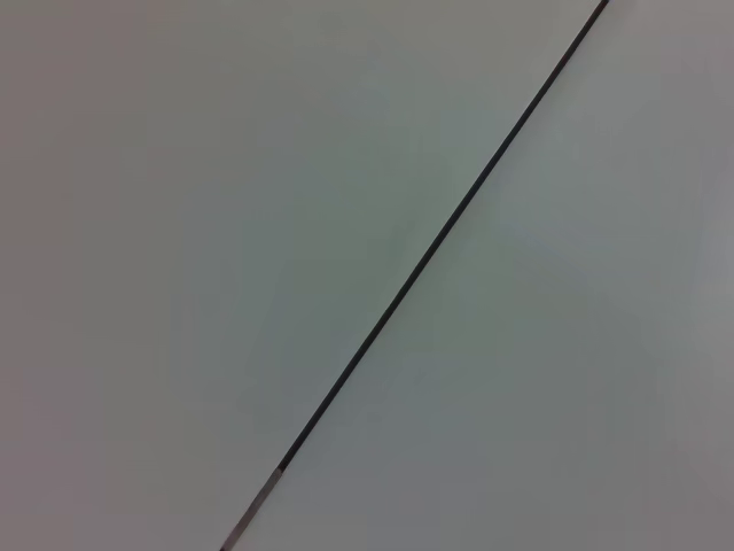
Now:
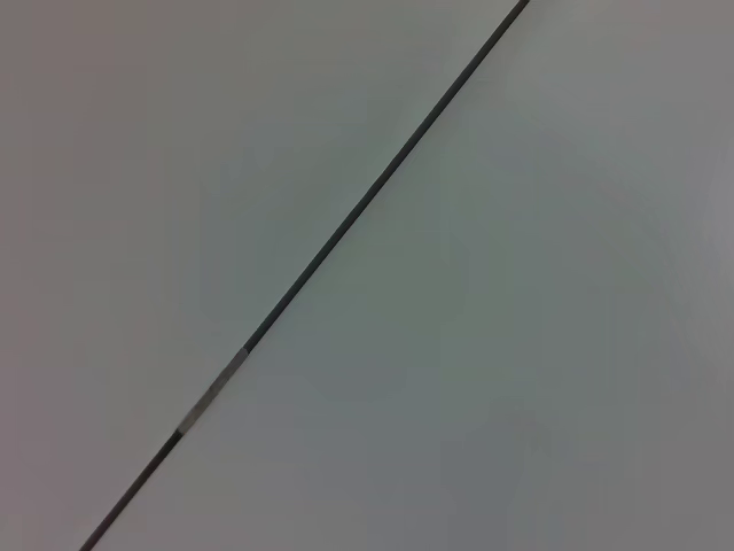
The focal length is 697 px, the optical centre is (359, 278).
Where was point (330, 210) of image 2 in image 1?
[348, 339]
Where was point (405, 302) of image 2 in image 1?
[419, 417]
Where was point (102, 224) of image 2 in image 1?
[150, 366]
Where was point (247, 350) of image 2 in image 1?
[280, 470]
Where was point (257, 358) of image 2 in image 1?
[289, 477]
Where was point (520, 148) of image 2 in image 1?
[510, 274]
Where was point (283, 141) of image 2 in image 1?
[304, 282]
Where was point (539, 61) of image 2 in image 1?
[520, 198]
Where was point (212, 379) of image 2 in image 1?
[250, 499]
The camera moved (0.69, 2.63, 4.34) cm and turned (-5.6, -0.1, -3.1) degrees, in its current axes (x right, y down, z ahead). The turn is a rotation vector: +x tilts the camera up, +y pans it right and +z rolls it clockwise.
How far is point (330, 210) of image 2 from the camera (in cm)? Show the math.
Match in image 1: (348, 339)
Lens distortion: small
With the camera's turn undone = (348, 339) rotated by (5.6, 0.1, 3.1) degrees = (348, 270)
Disparity in y = 270 - 210 = 60 px
Pixels from centre = 270 - 278 = -8 px
Depth = (focal length * move down - pixels from centre * move ahead) / disparity = (697 * 2.63 - (-8) * 4.34) / 60 = (1833.11 - (-34.72)) / 60 = 1867.83 / 60 = 31.1 cm
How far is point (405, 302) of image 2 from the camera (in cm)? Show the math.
Match in image 1: (419, 417)
Lens distortion: small
With the camera's turn undone = (419, 417) rotated by (5.6, 0.1, 3.1) degrees = (414, 350)
Disparity in y = 350 - 302 = 48 px
Pixels from centre = 350 - 278 = 72 px
Depth = (focal length * move down - pixels from centre * move ahead) / disparity = (697 * 2.63 - 72 * 4.34) / 48 = (1833.11 - 312.48) / 48 = 1520.63 / 48 = 31.7 cm
